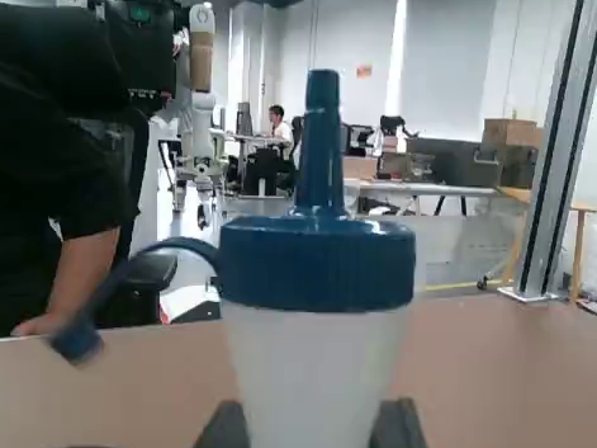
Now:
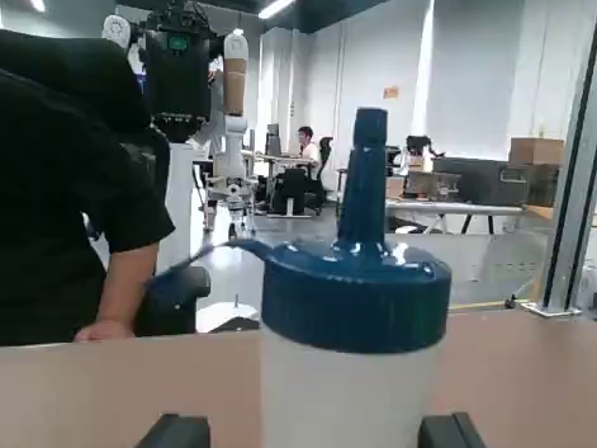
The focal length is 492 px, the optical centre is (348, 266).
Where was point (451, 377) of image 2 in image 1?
[428, 369]
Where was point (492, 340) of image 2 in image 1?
[469, 328]
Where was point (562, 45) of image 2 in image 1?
[535, 25]
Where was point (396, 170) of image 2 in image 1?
[369, 150]
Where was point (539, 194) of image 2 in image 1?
[512, 176]
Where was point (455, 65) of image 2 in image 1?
[430, 45]
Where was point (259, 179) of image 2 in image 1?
[229, 159]
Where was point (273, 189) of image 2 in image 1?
[244, 169]
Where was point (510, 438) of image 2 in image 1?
[491, 436]
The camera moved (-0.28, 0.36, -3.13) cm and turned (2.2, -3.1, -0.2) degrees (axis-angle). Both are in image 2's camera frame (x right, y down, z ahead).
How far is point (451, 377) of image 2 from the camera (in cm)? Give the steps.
In image 1: (428, 369)
Lens distortion: small
Without the rotation = (428, 369) rotated by (-2.2, 3.1, 0.2) degrees = (456, 390)
Shift in y = 390 − 377 = 13 px
Pixels from centre = 390 − 266 = 124 px
Depth = (focal length × move down − pixels from centre × move ahead) / shift = (492 × 0.36 − 124 × (-3.13)) / 13 = (177.12 − (-388.12)) / 13 = 565.24 / 13 = 43.5 cm
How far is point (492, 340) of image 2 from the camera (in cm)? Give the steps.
In image 1: (469, 328)
Lens distortion: small
Without the rotation = (469, 328) rotated by (-2.2, 3.1, 0.2) degrees = (498, 349)
Shift in y = 349 − 340 = 9 px, too small to triangulate
Depth ≈ 53.9 cm
